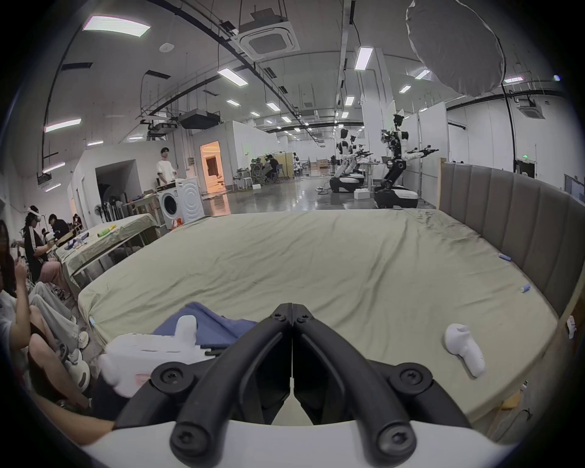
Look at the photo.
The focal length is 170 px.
camera to the point at [409, 205] distance pls
Give it in m.
Answer: 2.21
Can you tell if the point at [429, 337] is more than 0.12 m away from the camera? Write 1 for yes and 0 for no.
Answer: 1
Which sits closer to the camera, the point at [358, 120] or the point at [379, 288], in this frame?
Answer: point at [379, 288]
Is the point at [328, 276] nearer the camera than the point at [319, 103], or is it the reverse?
Answer: point at [328, 276]
What depth does the camera see the point at [379, 112] at? Give it in m.
Answer: 4.52
Length of the straight line joining the point at [358, 120] and the point at [328, 276]? Give it in m.
Answer: 8.77
